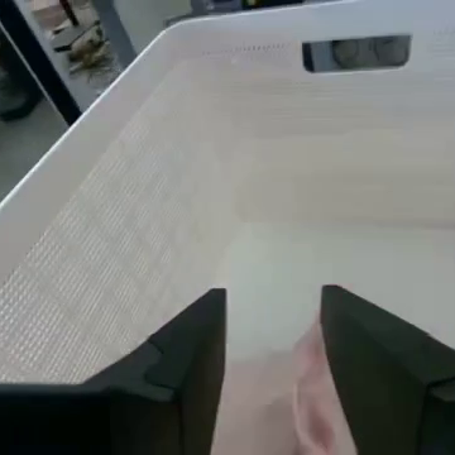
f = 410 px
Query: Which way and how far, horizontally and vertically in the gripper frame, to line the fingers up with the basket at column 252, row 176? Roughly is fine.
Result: right 0.01 meters; down 0.03 meters
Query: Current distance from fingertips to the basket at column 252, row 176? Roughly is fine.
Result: 0.32 meters
